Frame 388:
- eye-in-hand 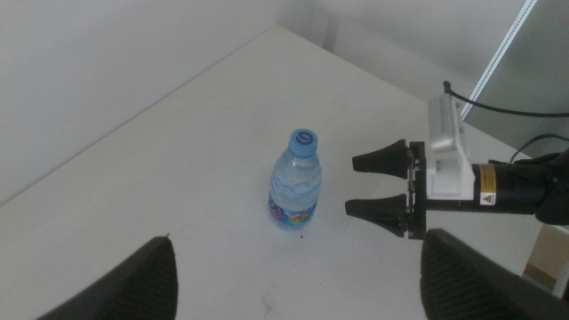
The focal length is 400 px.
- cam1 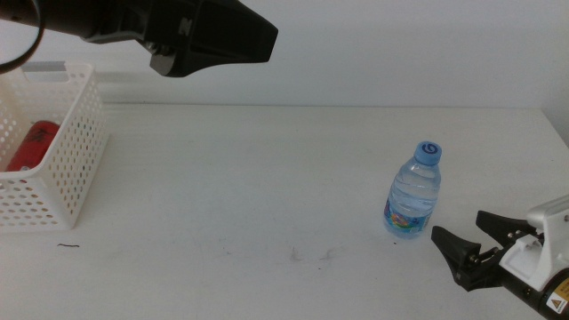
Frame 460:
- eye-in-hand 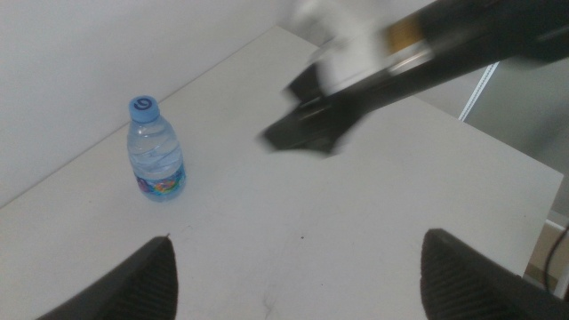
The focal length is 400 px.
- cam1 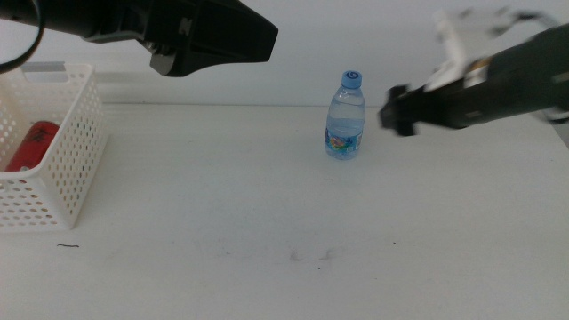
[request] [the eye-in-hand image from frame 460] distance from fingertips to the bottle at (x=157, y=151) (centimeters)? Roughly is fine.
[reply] 40 cm
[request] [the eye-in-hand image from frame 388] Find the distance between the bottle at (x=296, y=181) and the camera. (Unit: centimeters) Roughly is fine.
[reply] 48 cm
